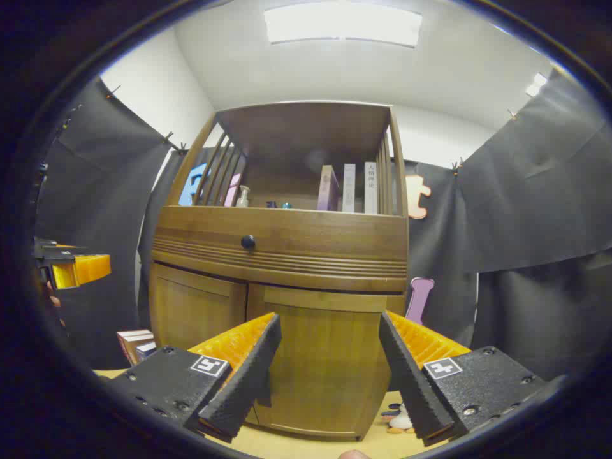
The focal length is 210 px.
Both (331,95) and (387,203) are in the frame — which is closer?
(387,203)

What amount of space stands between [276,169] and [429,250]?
0.83 metres

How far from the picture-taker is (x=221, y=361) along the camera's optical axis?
0.223 feet

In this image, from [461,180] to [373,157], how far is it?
702 millimetres

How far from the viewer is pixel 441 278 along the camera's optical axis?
803 mm

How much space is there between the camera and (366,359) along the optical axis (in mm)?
276

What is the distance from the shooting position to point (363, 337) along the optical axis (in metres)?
0.29

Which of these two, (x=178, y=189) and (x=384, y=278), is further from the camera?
(x=178, y=189)

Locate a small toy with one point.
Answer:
[398, 421]

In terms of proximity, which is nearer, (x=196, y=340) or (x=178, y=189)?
(x=196, y=340)

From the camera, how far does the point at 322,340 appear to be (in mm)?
300

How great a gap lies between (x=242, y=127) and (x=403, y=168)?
592mm

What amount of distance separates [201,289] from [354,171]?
0.58m

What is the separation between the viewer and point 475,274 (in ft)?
2.46

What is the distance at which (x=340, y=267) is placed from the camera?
326 millimetres

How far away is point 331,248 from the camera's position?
13.33 inches

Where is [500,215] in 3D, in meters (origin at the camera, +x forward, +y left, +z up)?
(0.546, -0.783, 0.072)

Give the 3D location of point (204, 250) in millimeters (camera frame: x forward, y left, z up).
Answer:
(370, 203, -45)
